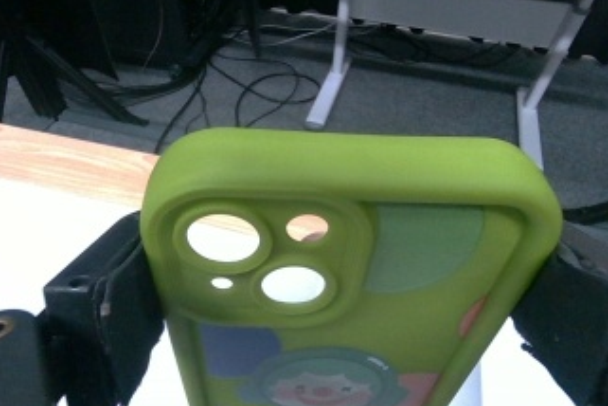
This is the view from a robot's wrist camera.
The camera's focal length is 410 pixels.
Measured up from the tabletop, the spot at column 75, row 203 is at 0 mm.
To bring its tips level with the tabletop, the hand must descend 220 mm.
